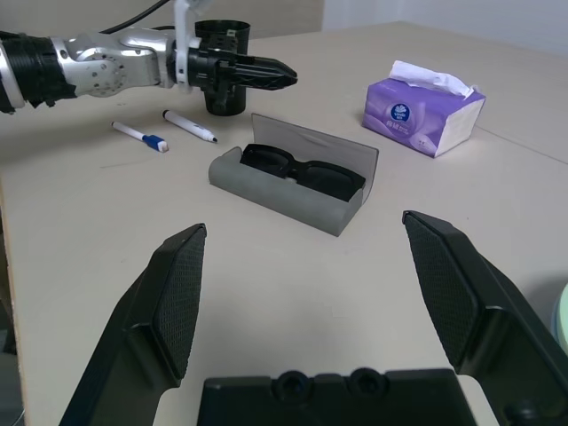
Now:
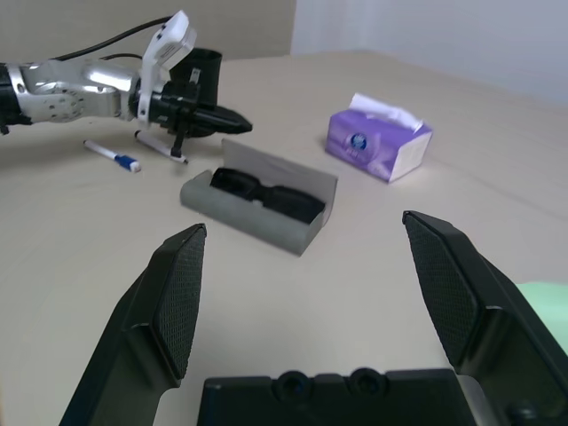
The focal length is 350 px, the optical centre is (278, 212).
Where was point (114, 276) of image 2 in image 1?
[142, 257]
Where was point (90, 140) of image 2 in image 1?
[118, 122]
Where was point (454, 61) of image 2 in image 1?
[505, 25]
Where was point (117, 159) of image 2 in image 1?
[145, 139]
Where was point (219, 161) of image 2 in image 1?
[249, 138]
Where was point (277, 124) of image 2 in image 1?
[310, 99]
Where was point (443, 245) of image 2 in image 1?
on the gripper
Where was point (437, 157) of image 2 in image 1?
[488, 129]
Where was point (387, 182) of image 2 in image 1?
[432, 156]
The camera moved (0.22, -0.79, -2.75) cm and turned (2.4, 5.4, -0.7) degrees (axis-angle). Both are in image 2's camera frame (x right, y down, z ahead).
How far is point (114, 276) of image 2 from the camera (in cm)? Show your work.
In image 1: (142, 257)
Lens distortion: small
Corrected for the turn = (142, 257) rotated by (-2.4, -5.4, 0.7) degrees = (101, 272)
Disparity in x = 101 - 114 = -13 px
Pixels from centre = 101 - 278 = -177 px
Depth = (focal length × move right - pixels from centre × move ahead) / disparity = (350 × 0.22 - (-177) × (-2.75)) / (-13) = (77 - 486.75) / (-13) = -409.75 / (-13) = 31.5 cm
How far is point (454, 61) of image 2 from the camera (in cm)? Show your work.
In image 1: (505, 25)
Lens distortion: small
Corrected for the turn = (505, 25) rotated by (-2.4, -5.4, 0.7) degrees = (459, 55)
Disparity in y = 55 - 61 = -6 px, too small to triangulate
Depth by eye ≈ 111.4 cm
